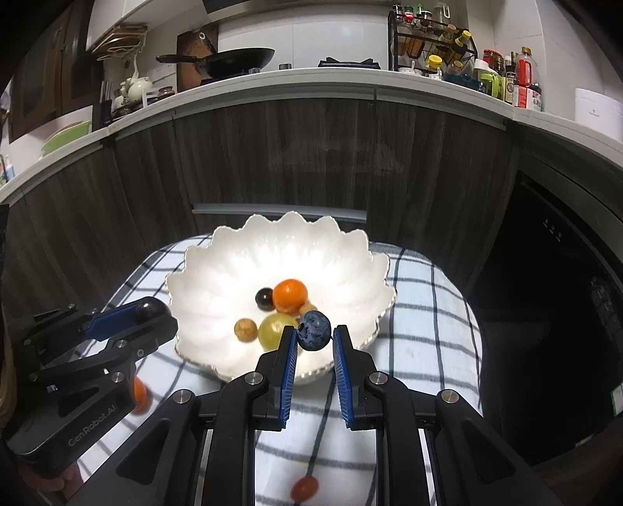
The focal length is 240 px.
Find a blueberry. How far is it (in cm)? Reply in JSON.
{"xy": [314, 331], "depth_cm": 11.5}
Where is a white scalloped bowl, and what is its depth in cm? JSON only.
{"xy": [218, 272], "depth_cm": 34.1}
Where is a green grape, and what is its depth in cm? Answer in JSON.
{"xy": [275, 331], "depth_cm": 23.5}
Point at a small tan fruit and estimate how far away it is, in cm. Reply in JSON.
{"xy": [245, 330], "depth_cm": 26.0}
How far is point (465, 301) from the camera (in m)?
0.318
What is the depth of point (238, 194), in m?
0.676
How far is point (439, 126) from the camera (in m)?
0.445
